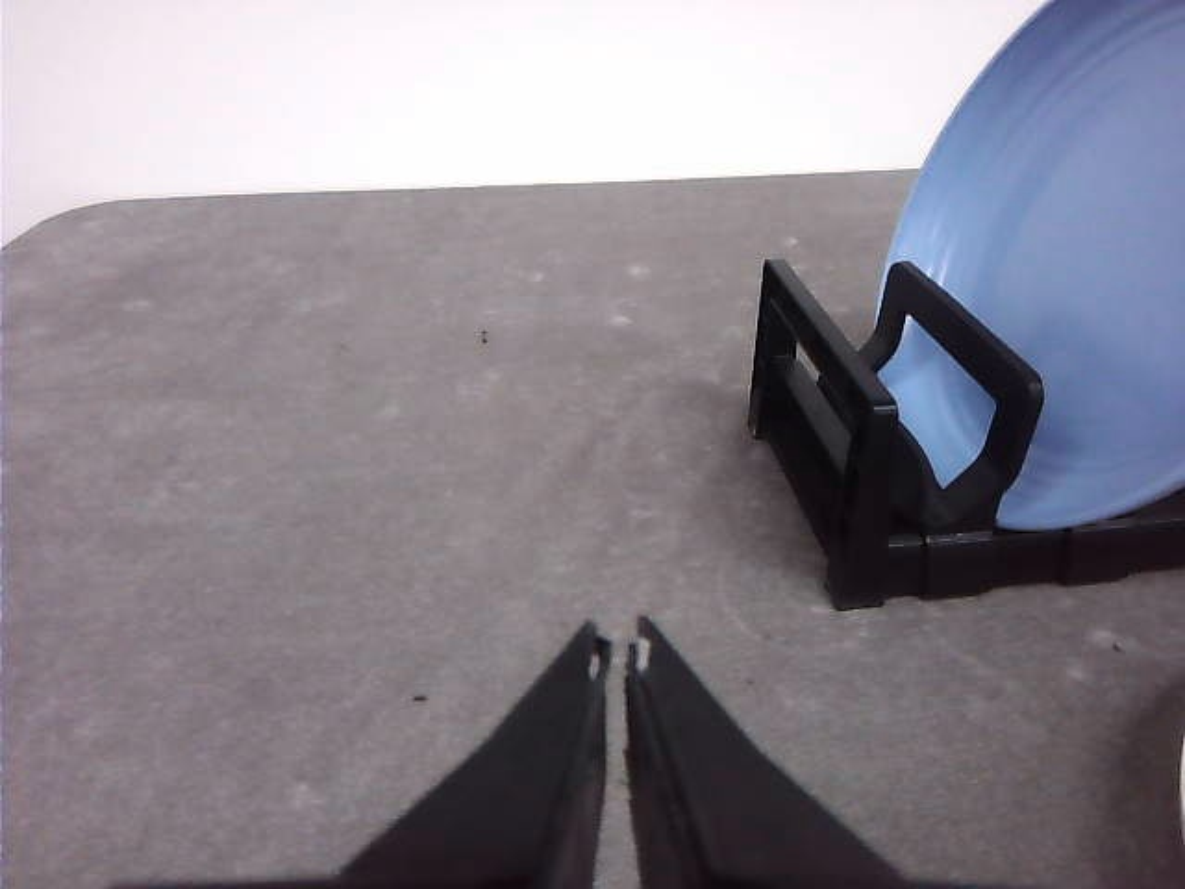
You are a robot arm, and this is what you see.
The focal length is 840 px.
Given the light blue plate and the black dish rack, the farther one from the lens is the light blue plate.
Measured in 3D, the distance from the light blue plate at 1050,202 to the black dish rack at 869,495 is 15.7cm.
